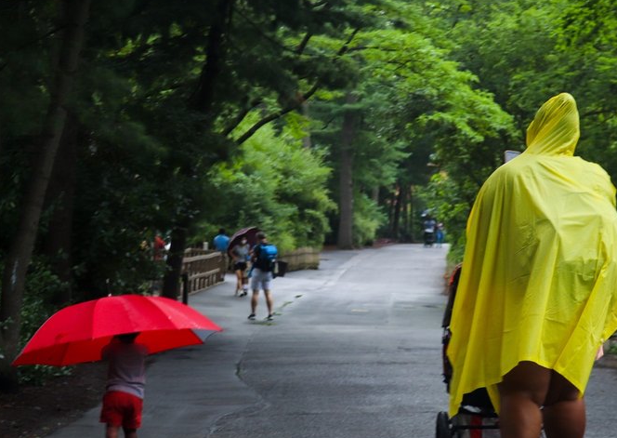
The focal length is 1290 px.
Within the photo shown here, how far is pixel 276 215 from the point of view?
45.7 m

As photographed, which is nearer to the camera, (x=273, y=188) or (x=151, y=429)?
(x=151, y=429)

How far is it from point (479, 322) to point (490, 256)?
334mm

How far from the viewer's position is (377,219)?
253 ft

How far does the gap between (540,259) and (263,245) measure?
20496 mm

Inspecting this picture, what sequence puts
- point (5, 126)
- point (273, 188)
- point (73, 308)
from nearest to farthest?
1. point (73, 308)
2. point (5, 126)
3. point (273, 188)

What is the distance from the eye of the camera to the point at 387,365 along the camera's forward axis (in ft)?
55.5

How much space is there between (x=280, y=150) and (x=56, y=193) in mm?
33454

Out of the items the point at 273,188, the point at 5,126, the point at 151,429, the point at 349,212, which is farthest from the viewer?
the point at 349,212

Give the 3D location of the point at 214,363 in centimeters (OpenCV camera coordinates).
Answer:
(-133, 203, 1824)

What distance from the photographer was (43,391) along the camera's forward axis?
13729mm

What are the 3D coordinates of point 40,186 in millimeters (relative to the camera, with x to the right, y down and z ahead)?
(-2715, -330, 13189)

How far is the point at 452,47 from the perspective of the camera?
1195 inches

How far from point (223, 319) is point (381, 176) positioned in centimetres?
4594

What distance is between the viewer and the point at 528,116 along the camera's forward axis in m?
34.4

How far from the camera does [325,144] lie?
70566 millimetres

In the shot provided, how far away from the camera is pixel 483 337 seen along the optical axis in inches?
253

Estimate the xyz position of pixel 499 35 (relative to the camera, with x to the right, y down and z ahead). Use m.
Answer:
(5.04, -4.83, 34.00)

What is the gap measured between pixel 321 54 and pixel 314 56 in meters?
1.16

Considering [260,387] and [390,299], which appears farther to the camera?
[390,299]

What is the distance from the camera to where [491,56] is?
34103 millimetres

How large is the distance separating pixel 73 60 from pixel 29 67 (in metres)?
0.77

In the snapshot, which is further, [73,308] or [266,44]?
[266,44]
